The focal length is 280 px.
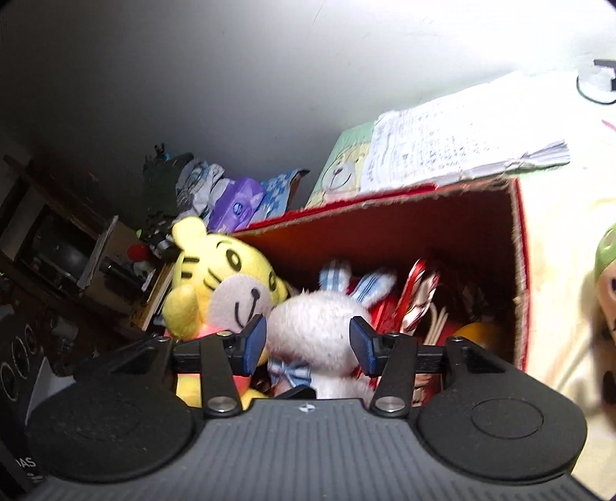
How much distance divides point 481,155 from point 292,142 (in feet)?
1.586

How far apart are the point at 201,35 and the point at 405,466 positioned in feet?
2.270

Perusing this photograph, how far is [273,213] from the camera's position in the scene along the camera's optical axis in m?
0.581

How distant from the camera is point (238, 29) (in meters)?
0.428

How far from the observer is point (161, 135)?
0.803 meters

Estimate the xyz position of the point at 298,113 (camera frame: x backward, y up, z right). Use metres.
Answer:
(-0.586, 0.302, -0.021)

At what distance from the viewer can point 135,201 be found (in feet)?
4.362

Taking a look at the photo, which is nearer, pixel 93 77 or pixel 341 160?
pixel 341 160

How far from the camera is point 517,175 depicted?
0.260 metres

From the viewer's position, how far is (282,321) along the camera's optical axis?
214 millimetres

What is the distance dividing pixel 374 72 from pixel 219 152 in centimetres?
52.2

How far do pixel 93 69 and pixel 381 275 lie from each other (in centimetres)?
101.2

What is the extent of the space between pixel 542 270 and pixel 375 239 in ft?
0.531

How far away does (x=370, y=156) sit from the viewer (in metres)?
0.429

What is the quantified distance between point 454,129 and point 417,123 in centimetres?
8.0

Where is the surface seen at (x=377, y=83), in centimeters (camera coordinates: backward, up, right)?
(-45.8, 30.9, 12.7)

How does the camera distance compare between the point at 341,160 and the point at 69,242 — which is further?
the point at 69,242

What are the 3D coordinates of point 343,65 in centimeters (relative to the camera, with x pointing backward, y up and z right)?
(-44.9, 34.1, 6.4)

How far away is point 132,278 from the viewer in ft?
2.909

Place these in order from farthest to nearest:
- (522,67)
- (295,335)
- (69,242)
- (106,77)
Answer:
(69,242) > (106,77) > (522,67) > (295,335)

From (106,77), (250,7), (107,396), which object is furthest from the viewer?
(106,77)

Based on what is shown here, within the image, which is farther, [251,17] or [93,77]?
[93,77]

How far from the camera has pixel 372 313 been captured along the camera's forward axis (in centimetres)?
23.5
